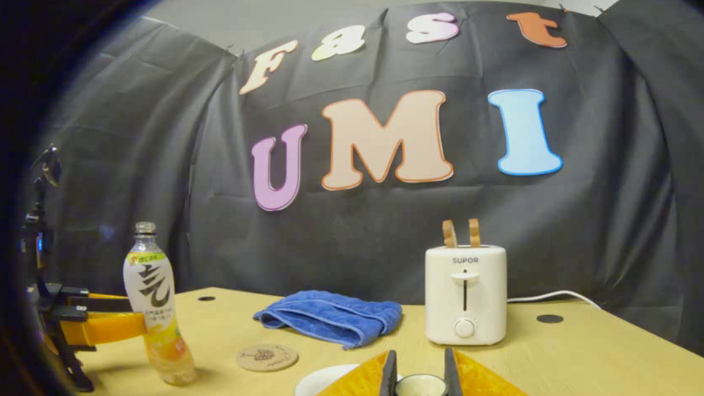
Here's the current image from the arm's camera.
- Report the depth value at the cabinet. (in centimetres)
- I can't spot any cabinet.
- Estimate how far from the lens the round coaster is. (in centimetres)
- Roughly 33.6 centimeters from the viewpoint.
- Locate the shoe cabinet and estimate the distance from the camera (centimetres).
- I can't find the shoe cabinet in this picture.
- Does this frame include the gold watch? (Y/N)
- N
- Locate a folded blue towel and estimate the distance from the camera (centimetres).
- (331, 316), 44.9 centimeters
